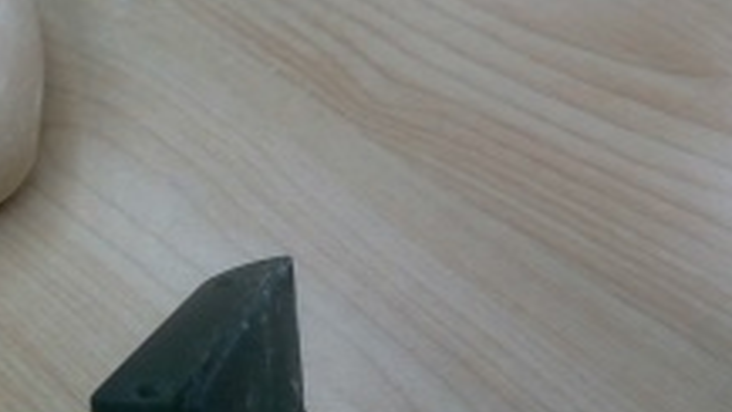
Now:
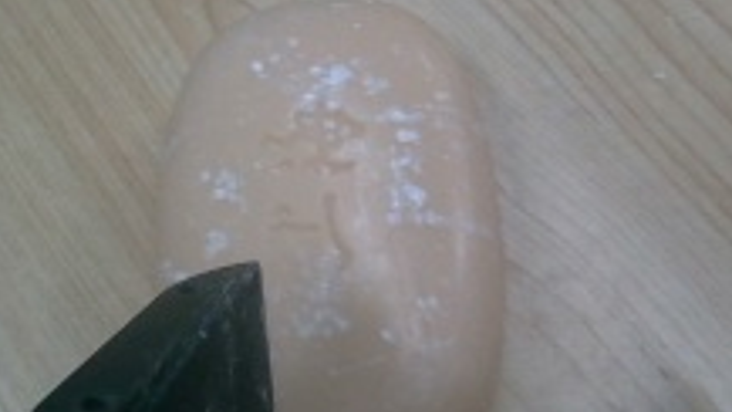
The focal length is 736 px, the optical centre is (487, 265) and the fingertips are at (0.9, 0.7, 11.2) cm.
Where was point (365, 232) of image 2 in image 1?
out of view
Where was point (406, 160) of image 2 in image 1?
out of view
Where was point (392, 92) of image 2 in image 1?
out of view
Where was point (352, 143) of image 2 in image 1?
out of view
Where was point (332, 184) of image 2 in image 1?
out of view
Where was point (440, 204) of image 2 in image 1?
out of view
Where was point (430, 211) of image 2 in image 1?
out of view
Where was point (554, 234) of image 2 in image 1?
[117, 73]
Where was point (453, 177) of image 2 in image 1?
out of view
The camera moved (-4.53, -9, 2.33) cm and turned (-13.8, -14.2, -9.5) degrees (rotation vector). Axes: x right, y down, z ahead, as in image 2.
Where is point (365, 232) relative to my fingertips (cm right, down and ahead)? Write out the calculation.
Match in image 1: out of view, so can't triangulate
Depth by eye ≈ 11.5 cm
Right of the camera = (x - centre x) * depth / focal length = (365 - 487) * 11.5 / 736 = -1.9 cm
Down from the camera = (y - centre y) * depth / focal length = (232 - 265) * 11.5 / 736 = -0.5 cm
From the fingertips = (right, down, depth) - fingertips = (-1.9, -0.5, 11.5) - (0.9, 0.7, 11.2) = (-2.8, -1.2, 0.3) cm
Between the fingers? maybe
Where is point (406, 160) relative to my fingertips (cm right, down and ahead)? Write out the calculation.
Match in image 1: out of view, so can't triangulate
Depth by eye ≈ 12.0 cm
Right of the camera = (x - centre x) * depth / focal length = (406 - 487) * 12.0 / 736 = -1.3 cm
Down from the camera = (y - centre y) * depth / focal length = (160 - 265) * 12.0 / 736 = -1.7 cm
From the fingertips = (right, down, depth) - fingertips = (-1.3, -1.7, 12.0) - (0.9, 0.7, 11.2) = (-2.2, -2.4, 0.8) cm
Between the fingers? no
